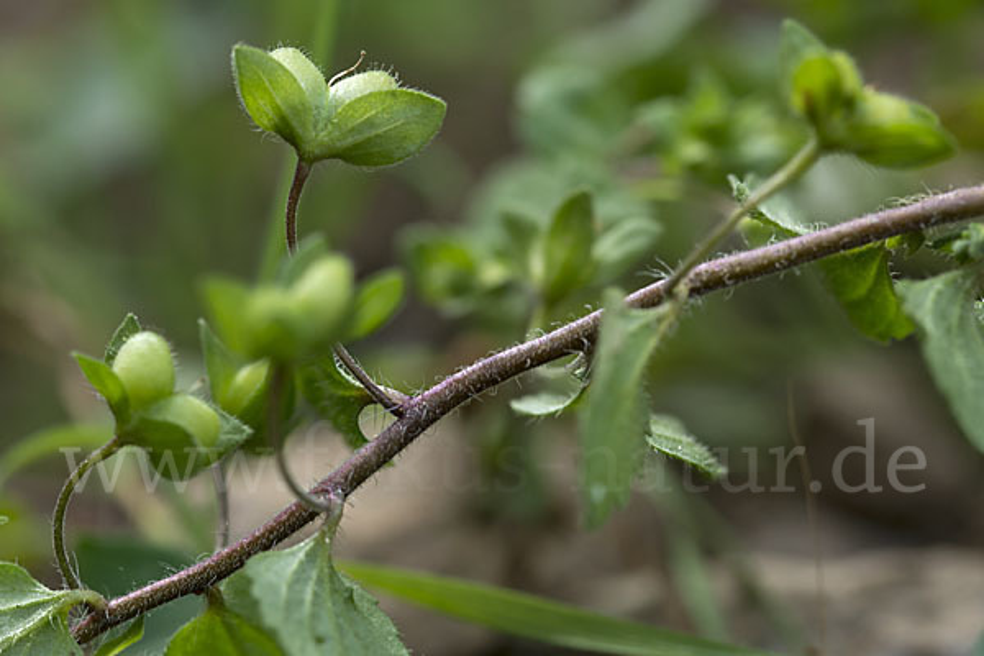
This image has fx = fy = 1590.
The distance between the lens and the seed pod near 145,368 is 7.6 centimeters.
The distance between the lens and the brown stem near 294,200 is 8.1 centimeters.
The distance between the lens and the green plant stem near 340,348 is 8.0 centimeters.
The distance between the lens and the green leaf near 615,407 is 7.4 centimeters.
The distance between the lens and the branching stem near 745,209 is 7.7 centimeters.
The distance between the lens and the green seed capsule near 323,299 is 6.6 centimeters.
